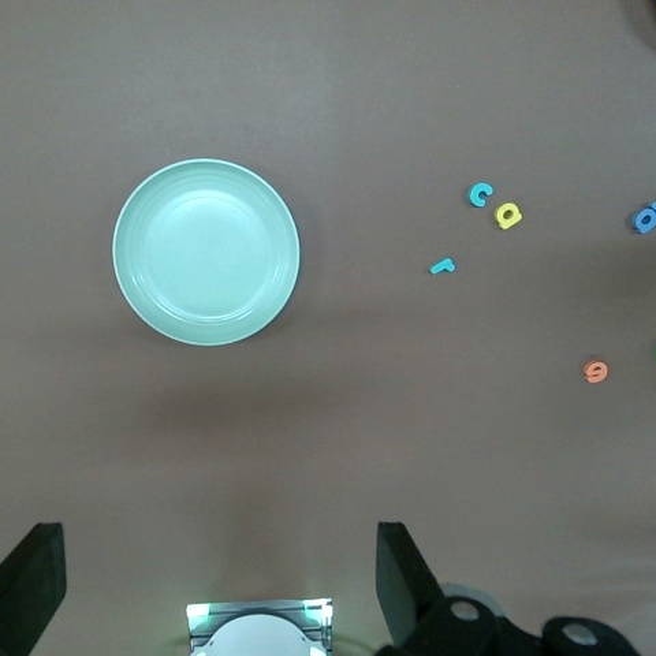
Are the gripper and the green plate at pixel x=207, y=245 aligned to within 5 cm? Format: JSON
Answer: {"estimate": false}
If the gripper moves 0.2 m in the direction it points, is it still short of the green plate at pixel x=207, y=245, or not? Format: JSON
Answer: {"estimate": true}
